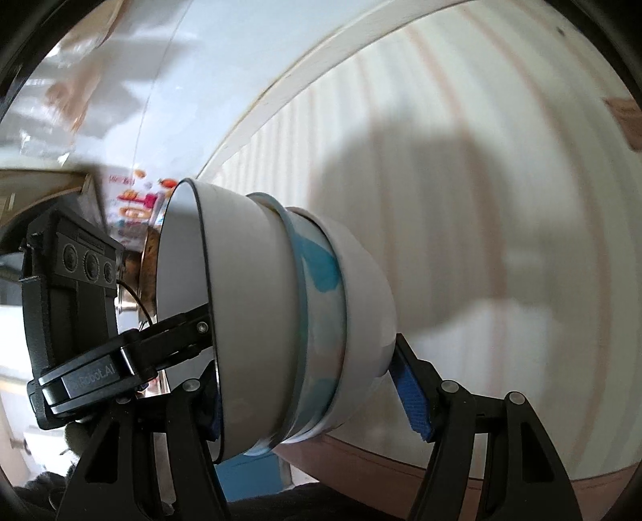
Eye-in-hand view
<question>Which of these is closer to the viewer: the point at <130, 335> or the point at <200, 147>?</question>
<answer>point at <130, 335></answer>
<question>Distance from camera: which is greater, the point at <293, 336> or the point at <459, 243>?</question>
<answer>point at <459, 243></answer>
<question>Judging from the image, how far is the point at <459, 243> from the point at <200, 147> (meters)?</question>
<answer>0.541</answer>
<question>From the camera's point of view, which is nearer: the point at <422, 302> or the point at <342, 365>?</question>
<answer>point at <342, 365></answer>
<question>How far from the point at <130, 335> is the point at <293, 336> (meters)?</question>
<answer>0.087</answer>
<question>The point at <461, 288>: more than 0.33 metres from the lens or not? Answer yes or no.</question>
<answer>No</answer>
